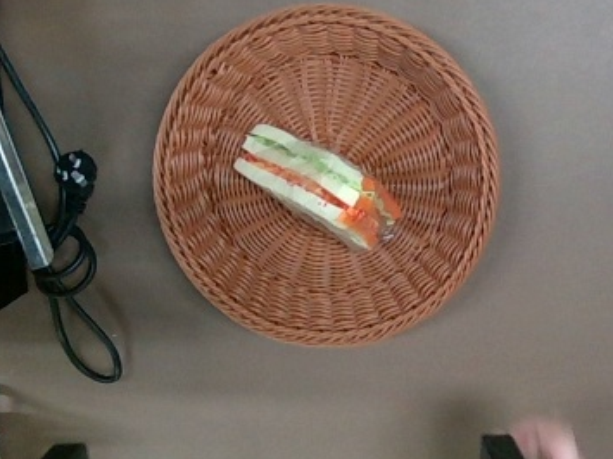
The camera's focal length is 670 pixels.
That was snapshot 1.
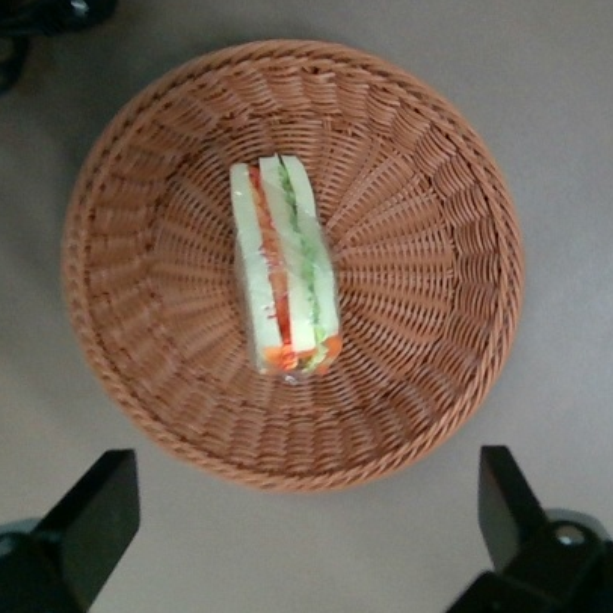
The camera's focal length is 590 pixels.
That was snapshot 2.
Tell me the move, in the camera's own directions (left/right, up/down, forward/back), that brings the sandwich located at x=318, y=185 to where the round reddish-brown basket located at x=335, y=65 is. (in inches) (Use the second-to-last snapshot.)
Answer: 0.4 to the right, 4.3 up and 2.8 forward
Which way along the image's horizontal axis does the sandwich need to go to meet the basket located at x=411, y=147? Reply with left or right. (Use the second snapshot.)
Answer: right
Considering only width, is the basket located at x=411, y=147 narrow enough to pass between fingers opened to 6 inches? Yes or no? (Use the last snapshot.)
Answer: no
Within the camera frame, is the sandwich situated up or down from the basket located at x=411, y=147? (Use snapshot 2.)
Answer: down
